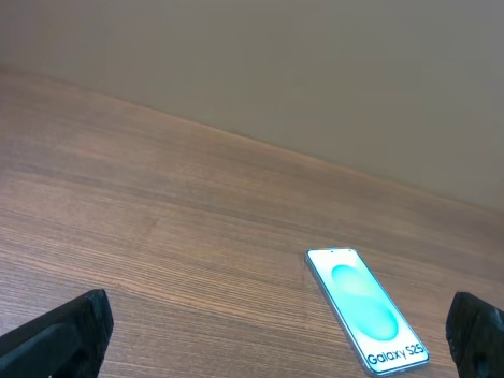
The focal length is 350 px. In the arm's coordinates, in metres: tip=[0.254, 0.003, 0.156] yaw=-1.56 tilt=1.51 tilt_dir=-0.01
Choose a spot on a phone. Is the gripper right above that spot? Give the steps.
Phone: pixel (390, 350)
Where the gripper would land: below the picture
Error right in the picture ≈ 0.153 m
Error up in the picture ≈ 0.130 m
Picture right, in the arm's axes = (cos(yaw), sin(yaw)) = (cos(-1.56), sin(-1.56)) = (0.011, -1.000)
Picture up, in the arm's axes = (-sin(yaw), cos(yaw)) = (1.000, 0.011)
Move = error right × picture right + error up × picture up = 0.153 × (0.011, -1.000) + 0.130 × (1.000, 0.011) = (0.132, -0.152) m
Goal = tip + move = (0.254, 0.003) + (0.132, -0.152) = (0.386, -0.149) m
Length of the move = √(0.132² + (-0.152)²) = 0.201 m
Lined up (within 0.02 m)? 0.201 ≥ 0.02, so no
